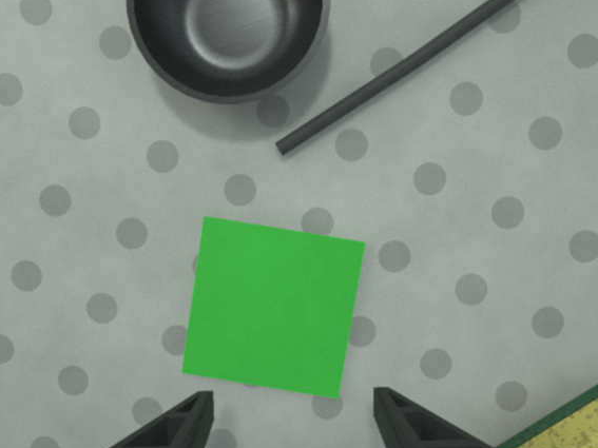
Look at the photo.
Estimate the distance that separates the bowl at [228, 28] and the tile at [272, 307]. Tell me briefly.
approx 0.123 meters
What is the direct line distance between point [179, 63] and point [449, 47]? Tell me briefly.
Approximately 0.116 meters.
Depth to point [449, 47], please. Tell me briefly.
Somewhere near 0.175 meters.
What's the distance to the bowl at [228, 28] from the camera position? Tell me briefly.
It's about 0.172 meters away.
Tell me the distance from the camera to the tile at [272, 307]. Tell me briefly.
Around 0.181 meters.
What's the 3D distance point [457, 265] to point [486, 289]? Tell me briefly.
~0.017 meters
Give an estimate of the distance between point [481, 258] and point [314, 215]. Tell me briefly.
Looks like 0.077 meters.
